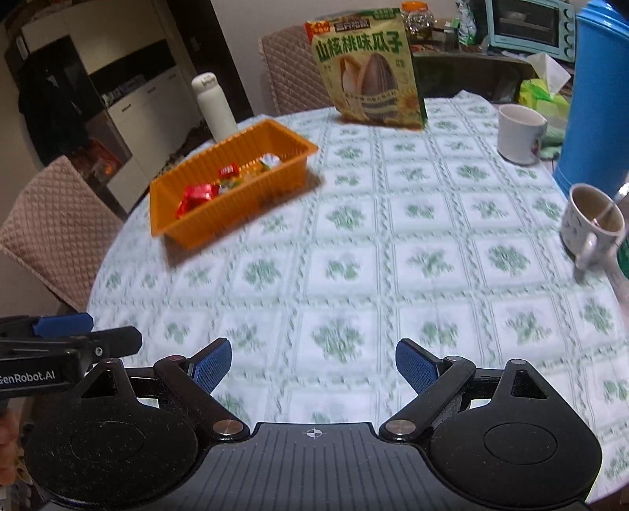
In the real scene, point column 377, row 351 and point column 352, row 364 are separated by 27 millimeters, point to point.
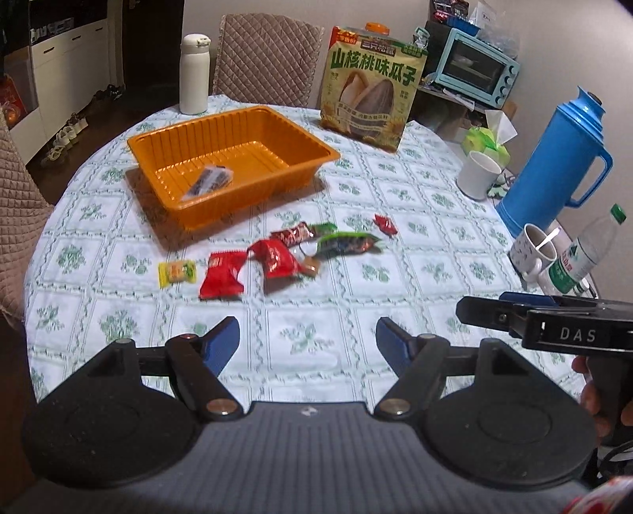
In the real scene, point column 463, row 365 and point column 198, row 292 are separated by 281 millimeters, point to point.
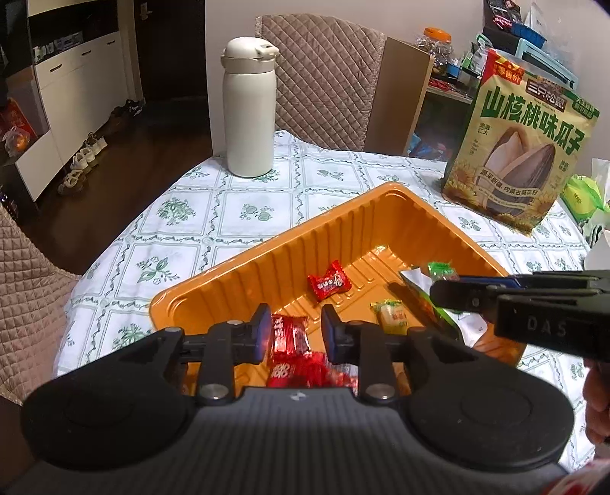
In the real scene, point column 249, row 369 and point column 220, row 295 are separated by 67 millimeters, point to point.
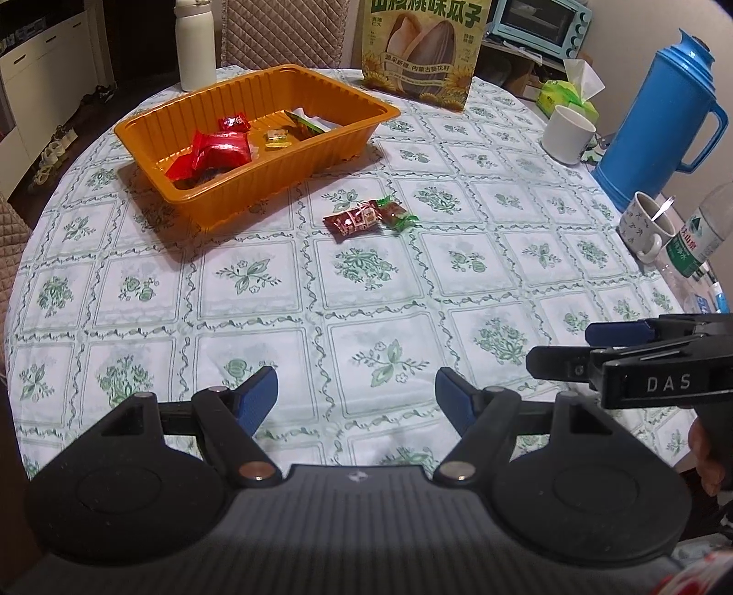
In the real scene, point column 247, row 317 and point column 631, row 196 are separated by 588 millimeters, point to point.
